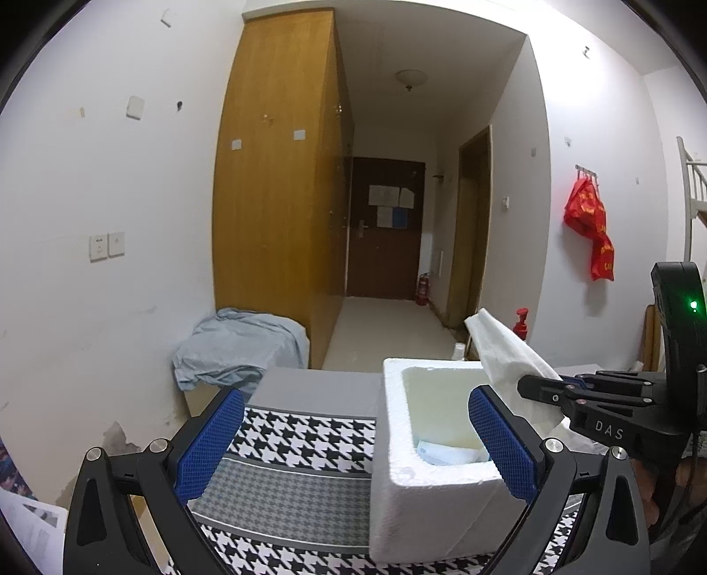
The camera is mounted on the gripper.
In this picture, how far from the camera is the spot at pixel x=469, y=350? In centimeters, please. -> 222.8 cm
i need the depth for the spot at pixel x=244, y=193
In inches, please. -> 50.1 in
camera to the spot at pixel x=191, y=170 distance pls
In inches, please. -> 40.3 in
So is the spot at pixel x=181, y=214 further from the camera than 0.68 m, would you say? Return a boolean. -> true
